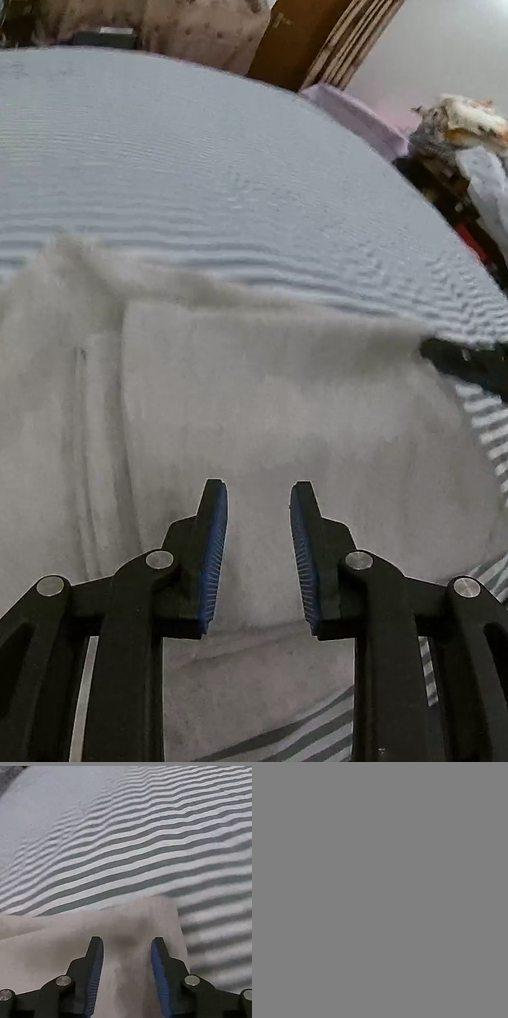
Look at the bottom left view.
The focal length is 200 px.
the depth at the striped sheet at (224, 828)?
18.3 cm.
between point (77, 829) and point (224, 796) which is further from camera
Point (77, 829).
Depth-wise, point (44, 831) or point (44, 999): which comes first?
Point (44, 999).
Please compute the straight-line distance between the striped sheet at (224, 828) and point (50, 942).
20.2 cm.
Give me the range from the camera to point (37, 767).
85.2 cm.
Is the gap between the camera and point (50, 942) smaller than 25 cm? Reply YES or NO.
YES.
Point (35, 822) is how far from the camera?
37.1 cm.
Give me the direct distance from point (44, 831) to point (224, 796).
29.8 cm.
